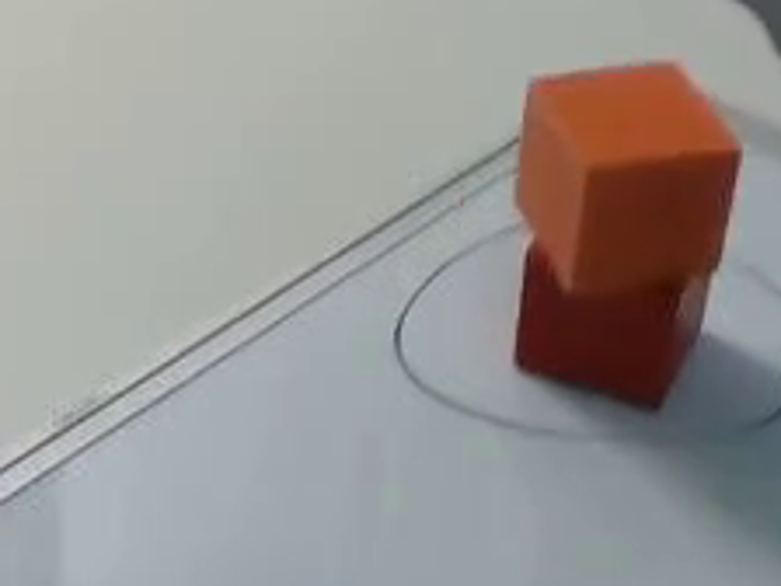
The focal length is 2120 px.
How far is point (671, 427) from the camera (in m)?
0.679
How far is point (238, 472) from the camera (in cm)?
66.1
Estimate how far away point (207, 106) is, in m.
0.825
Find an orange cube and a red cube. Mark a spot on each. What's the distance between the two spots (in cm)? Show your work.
Orange cube: pixel (629, 165), depth ≈ 62.2 cm
Red cube: pixel (604, 333), depth ≈ 67.4 cm
Difference in the image plane ≈ 5.1 cm
Depth difference = 67.4 − 62.2 = 5.2 cm
Total distance = √(difference in the image plane² + depth difference²) = √(5.1² + 5.2²) = 7.3 cm
